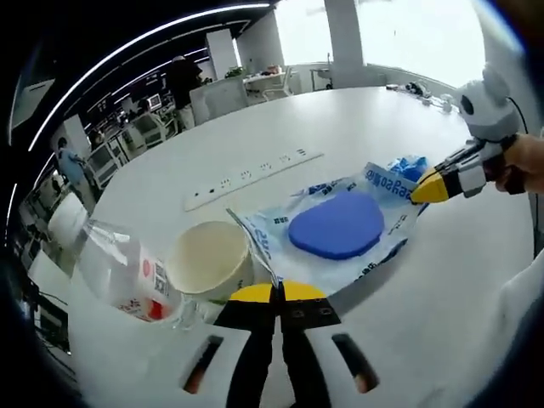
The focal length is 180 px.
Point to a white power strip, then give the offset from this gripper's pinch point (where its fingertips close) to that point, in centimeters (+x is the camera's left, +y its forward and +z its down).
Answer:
(255, 177), offset (3.9, 20.5, -9.7)

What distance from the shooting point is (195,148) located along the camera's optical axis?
20.03 inches

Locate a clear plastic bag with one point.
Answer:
(374,201)

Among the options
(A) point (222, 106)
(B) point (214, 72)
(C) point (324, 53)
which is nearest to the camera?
(A) point (222, 106)

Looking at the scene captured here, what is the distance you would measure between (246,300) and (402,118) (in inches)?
27.19

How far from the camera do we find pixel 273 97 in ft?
7.82

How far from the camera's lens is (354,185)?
0.699ft

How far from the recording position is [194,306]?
0.17m

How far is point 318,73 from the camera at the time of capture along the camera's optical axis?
2.22 metres

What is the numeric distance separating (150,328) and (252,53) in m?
6.01

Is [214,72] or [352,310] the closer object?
[352,310]

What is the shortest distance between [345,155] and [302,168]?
3.91 inches

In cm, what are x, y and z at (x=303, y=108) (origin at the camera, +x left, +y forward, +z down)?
(-9.5, 61.4, -35.8)

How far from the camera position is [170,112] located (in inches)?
85.81

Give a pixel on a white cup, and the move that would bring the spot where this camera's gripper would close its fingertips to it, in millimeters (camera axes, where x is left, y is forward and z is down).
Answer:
[211,260], offset (50, 5, -5)

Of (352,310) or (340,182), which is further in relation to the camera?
(340,182)

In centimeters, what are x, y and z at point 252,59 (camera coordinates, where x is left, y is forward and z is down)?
(78.6, 411.1, -432.6)

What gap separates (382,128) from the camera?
0.41 metres

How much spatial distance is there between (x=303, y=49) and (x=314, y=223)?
392.9 cm

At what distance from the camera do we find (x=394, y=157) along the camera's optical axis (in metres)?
0.31
